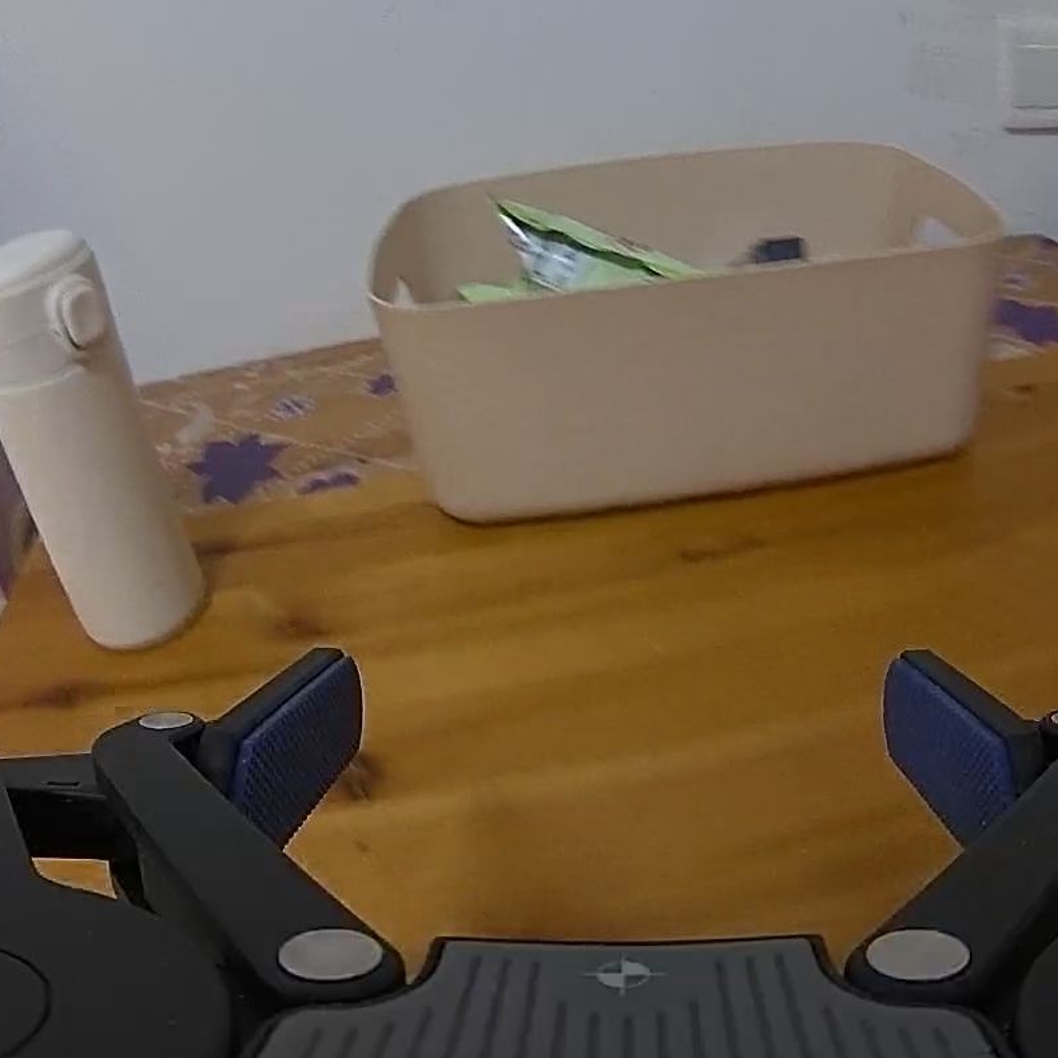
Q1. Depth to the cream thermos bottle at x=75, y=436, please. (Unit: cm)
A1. About 37.4cm.

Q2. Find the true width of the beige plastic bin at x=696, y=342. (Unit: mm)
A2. About 283mm.

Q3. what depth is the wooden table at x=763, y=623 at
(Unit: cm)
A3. About 40.1cm.

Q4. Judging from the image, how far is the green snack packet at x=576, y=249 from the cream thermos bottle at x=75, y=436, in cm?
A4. About 23.4cm.

